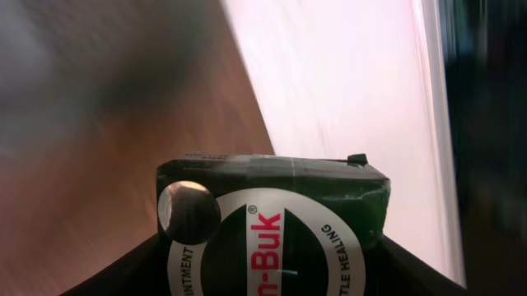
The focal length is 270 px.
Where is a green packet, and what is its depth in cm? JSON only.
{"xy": [272, 219], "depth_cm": 7.0}
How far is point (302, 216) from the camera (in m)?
0.07
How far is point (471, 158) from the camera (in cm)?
48.3
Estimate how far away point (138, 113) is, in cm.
42.5
